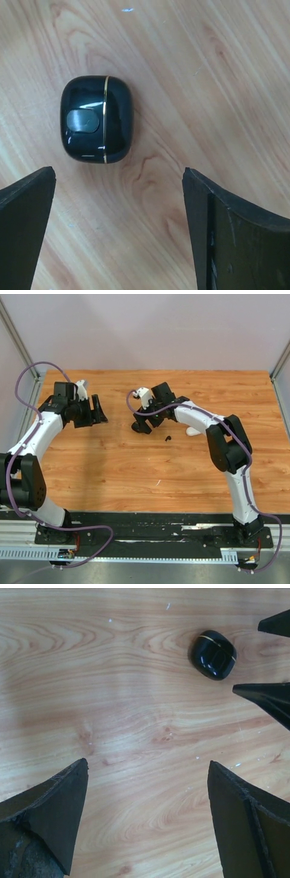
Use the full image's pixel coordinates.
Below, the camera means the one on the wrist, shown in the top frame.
<question>Tell me whether the closed black charging case located at x=96, y=119 is left or right of the end effector. Use a full sentence.</question>
<answer>Relative to my fingers, the closed black charging case located at x=96, y=119 is on my left.</answer>
<question>What is the depth value of the closed black charging case located at x=96, y=119? Roughly is fine. Use a full sentence.</question>
<answer>From the viewpoint of this photo, the closed black charging case located at x=96, y=119 is 15 centimeters away.</answer>
